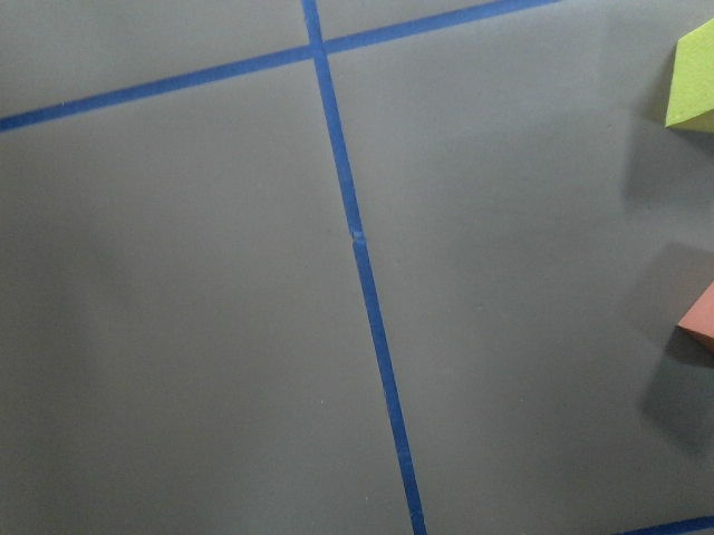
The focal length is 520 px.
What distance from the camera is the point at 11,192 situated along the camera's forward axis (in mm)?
387

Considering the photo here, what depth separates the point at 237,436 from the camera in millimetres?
393

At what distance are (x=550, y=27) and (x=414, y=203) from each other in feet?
0.505

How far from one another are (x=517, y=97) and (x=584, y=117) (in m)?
0.049

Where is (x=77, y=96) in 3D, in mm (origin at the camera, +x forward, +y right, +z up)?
(380, -206, 128)

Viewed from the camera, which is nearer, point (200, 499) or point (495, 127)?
point (495, 127)

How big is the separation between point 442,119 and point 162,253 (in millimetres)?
227

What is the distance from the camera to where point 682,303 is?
1.220ft

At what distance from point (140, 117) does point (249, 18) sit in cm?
10.7

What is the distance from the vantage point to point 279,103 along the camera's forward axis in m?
0.374

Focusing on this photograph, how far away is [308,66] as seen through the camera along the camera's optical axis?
371 mm

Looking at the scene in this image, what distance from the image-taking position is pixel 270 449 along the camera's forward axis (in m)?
0.393

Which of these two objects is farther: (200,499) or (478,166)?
(200,499)

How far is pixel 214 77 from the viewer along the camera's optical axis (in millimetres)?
375

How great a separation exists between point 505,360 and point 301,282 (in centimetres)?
16.1

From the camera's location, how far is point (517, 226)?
37.3cm

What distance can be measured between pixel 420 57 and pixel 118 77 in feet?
0.718

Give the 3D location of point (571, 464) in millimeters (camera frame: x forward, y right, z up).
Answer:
(384, 159, -144)

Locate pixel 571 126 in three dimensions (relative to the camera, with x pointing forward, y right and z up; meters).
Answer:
(0.367, 0.151, 0.102)

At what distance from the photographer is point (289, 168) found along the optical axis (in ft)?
1.238
